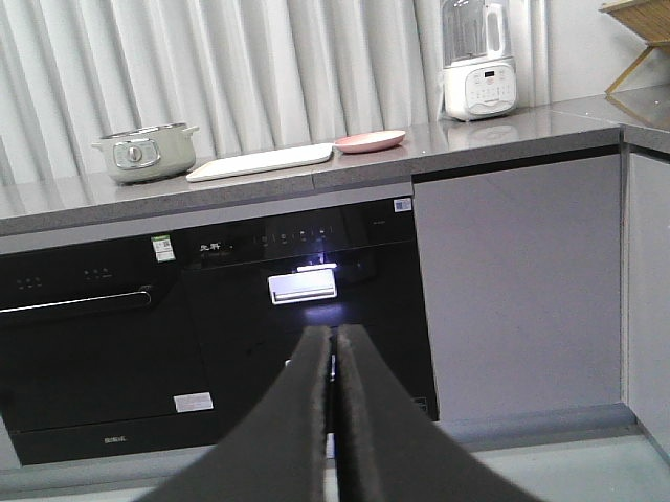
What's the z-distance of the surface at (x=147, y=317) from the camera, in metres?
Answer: 1.34 m
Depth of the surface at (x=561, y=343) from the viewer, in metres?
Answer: 1.32 m
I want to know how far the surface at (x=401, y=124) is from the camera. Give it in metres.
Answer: 1.80 m
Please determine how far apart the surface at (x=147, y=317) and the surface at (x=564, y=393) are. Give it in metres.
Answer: 1.11 m
